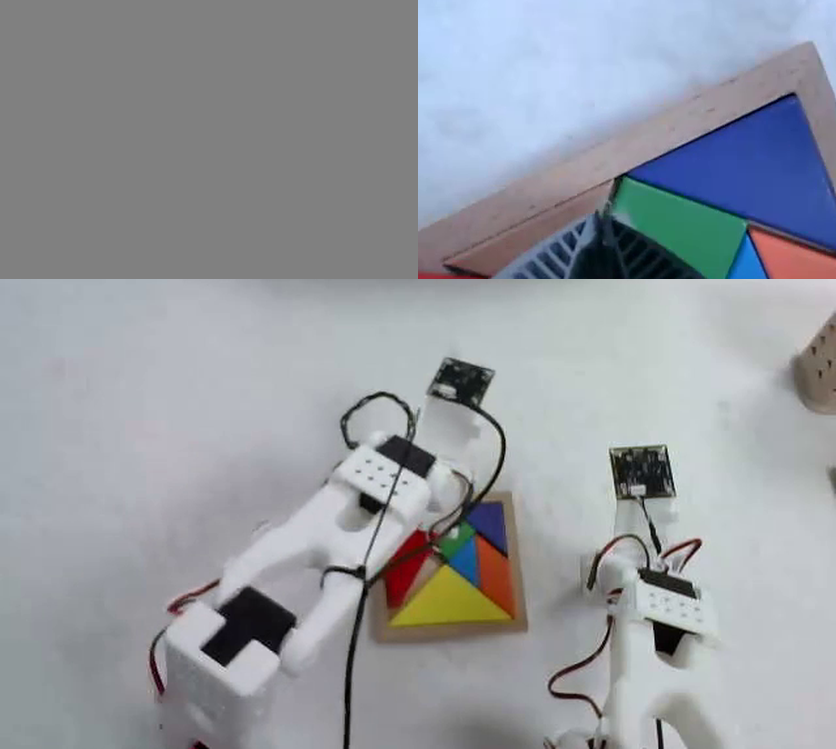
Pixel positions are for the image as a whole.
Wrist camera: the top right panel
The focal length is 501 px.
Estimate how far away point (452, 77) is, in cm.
13.0
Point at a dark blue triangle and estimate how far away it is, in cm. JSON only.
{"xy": [753, 165], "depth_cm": 12.8}
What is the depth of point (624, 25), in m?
0.13
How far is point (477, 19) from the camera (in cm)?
12.8
